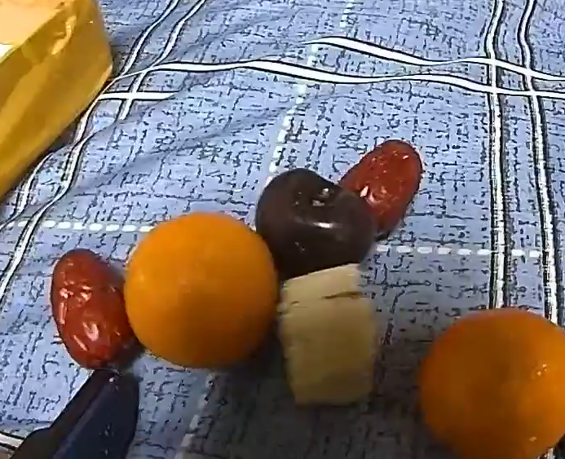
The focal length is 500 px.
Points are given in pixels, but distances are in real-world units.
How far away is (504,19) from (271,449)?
0.20 m

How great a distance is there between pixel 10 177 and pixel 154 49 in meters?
0.09

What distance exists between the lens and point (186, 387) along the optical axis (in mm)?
113

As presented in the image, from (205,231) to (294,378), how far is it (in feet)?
0.12

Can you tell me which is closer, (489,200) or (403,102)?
(489,200)

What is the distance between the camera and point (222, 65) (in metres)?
0.19

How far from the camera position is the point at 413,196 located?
0.424 feet

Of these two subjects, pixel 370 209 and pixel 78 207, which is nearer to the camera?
pixel 370 209

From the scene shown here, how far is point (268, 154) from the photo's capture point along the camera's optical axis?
154mm

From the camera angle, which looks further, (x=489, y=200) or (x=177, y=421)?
(x=489, y=200)

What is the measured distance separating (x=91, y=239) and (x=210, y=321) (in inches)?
2.62

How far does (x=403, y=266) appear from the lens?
0.416 feet

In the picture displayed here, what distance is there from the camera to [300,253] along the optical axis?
111 millimetres

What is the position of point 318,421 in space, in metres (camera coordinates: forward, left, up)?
(0.106, -0.007, -0.043)

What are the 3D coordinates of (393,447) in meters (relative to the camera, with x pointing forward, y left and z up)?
(0.101, -0.023, -0.048)

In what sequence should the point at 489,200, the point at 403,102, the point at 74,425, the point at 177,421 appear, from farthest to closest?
the point at 403,102 > the point at 489,200 > the point at 177,421 > the point at 74,425

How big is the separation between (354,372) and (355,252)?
0.03 m

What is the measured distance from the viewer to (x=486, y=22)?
7.56 inches

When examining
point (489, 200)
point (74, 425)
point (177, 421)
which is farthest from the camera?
point (489, 200)

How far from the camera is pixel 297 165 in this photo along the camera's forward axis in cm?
15.0

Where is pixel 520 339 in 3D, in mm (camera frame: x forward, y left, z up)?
(85, -44, -21)

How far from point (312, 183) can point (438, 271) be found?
1.59 inches

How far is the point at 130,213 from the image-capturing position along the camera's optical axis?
0.484ft
